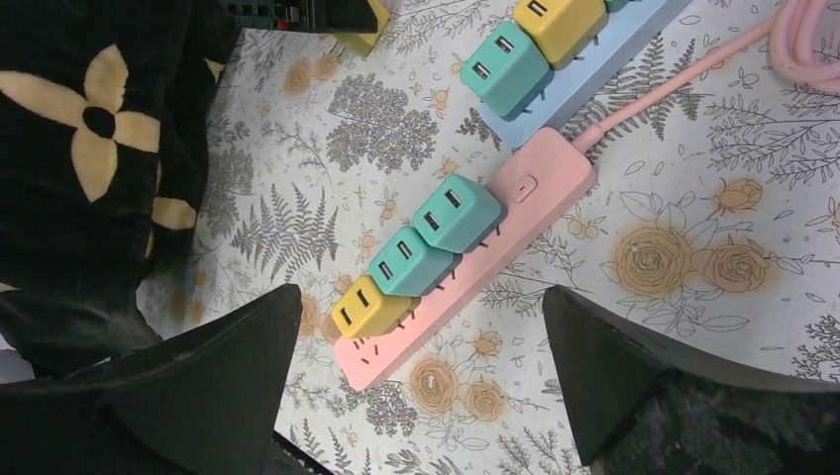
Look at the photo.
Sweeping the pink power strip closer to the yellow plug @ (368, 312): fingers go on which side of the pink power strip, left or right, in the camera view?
right
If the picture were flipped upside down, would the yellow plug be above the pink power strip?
yes
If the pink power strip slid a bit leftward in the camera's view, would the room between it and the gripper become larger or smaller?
smaller
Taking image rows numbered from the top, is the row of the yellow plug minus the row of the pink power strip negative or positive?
positive
